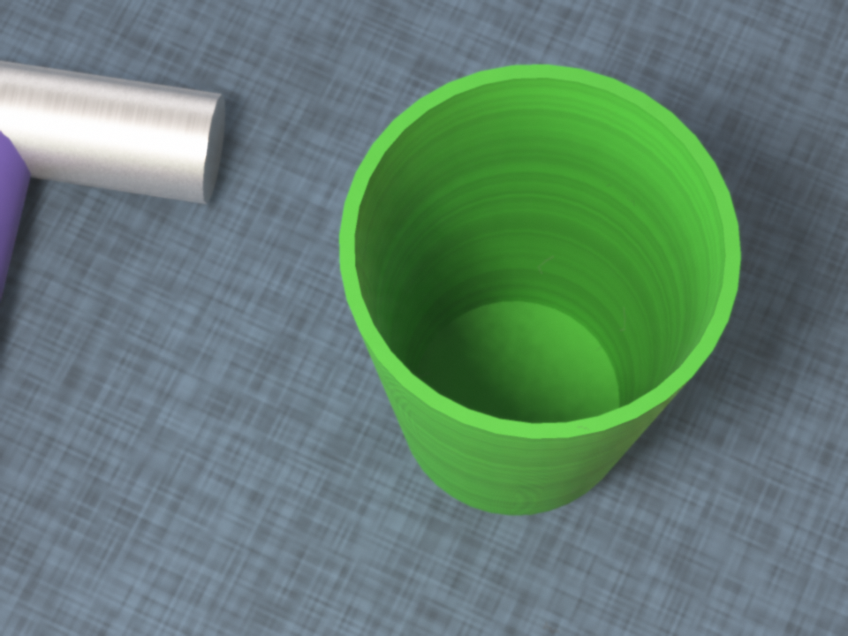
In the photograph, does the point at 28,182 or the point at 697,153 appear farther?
the point at 28,182

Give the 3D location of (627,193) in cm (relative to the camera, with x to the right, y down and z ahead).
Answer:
(4.4, -2.7, 48.6)

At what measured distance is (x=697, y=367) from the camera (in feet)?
1.438

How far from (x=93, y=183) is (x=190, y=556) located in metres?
0.094

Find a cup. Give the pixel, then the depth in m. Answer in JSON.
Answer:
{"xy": [535, 276], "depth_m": 0.536}

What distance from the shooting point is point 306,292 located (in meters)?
0.553

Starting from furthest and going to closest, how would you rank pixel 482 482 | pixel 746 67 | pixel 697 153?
pixel 746 67 → pixel 482 482 → pixel 697 153

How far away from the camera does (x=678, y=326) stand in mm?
482

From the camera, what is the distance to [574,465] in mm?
472

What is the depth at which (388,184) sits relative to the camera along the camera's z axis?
464 millimetres

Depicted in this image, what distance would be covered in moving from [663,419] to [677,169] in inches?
3.86

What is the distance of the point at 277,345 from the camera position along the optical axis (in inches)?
21.60

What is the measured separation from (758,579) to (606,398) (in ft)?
0.182

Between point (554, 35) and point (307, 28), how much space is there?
0.063 meters

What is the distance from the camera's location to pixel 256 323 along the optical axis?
550 millimetres

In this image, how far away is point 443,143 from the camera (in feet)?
1.547

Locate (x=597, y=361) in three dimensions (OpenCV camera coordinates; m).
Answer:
(0.042, 0.010, 0.544)

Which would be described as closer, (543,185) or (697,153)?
(697,153)
